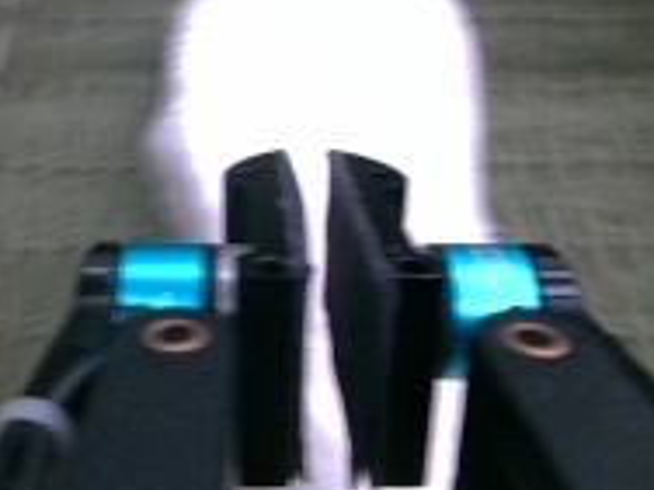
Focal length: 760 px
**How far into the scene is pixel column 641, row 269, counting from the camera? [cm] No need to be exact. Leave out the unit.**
21

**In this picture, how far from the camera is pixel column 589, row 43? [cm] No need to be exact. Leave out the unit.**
24

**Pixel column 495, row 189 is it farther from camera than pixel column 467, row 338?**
Yes

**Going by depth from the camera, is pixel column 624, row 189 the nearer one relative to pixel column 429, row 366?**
No

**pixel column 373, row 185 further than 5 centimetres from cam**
Yes

